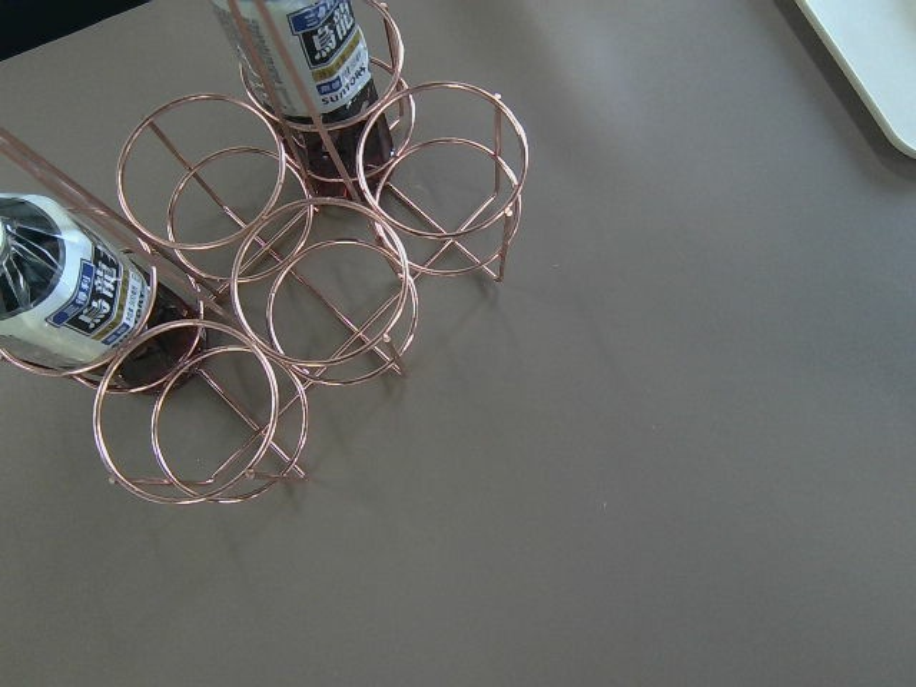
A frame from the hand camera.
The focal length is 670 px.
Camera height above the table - 42 cm
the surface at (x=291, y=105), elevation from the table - 13 cm
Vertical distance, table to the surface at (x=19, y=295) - 18 cm
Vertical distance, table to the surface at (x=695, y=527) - 0 cm
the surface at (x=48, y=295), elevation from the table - 17 cm
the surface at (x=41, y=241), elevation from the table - 18 cm
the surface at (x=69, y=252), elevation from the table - 17 cm
